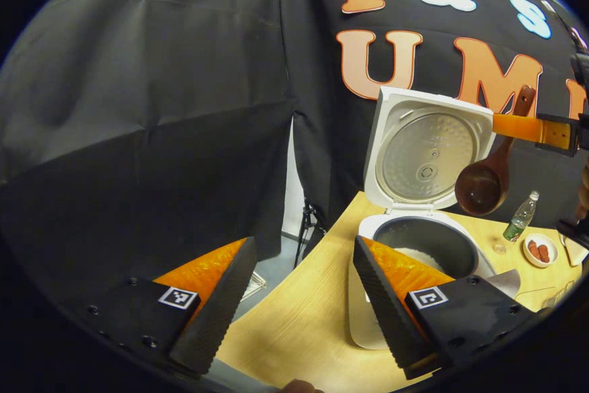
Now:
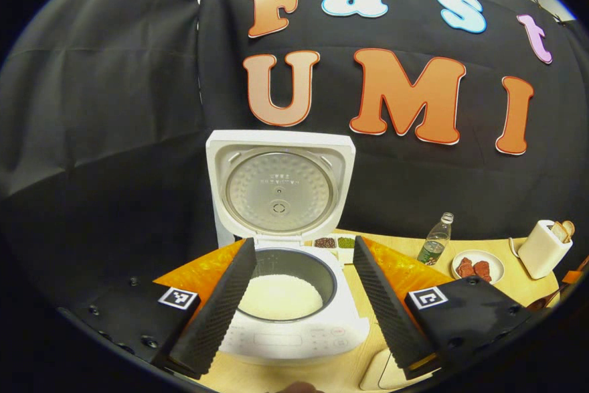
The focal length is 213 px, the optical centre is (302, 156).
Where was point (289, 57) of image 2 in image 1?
[390, 35]
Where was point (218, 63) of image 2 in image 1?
[304, 35]
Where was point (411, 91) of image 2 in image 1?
[503, 80]
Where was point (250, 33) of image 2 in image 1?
[344, 9]
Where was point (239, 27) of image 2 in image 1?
[327, 2]
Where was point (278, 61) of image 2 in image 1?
[377, 38]
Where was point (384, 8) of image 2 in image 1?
[473, 4]
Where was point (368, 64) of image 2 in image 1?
[467, 51]
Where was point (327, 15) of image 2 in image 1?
[422, 2]
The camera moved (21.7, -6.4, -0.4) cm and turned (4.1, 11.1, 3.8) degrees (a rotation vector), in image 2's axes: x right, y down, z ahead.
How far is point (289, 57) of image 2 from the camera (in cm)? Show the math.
Same point in image 1: (390, 35)
Lens distortion: too large to triangulate
Estimated depth ≈ 73.6 cm
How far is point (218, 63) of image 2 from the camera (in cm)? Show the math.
Same point in image 1: (304, 35)
Lens distortion: too large to triangulate
Estimated depth ≈ 87.9 cm
